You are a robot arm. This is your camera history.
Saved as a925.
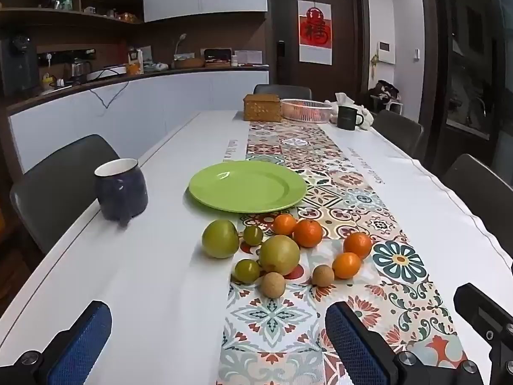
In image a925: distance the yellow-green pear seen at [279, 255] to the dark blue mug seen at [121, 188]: 25.5 centimeters.
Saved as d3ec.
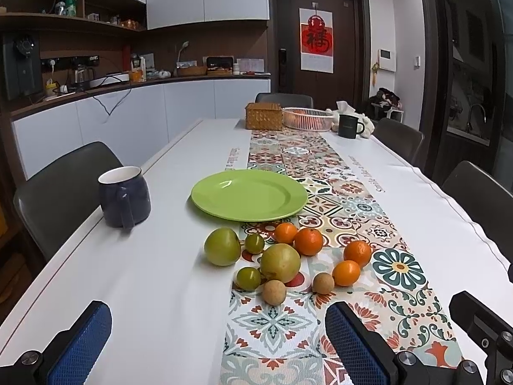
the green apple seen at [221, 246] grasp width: 4.9 centimeters.
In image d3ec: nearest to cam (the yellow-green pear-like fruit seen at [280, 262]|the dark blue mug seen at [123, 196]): The yellow-green pear-like fruit.
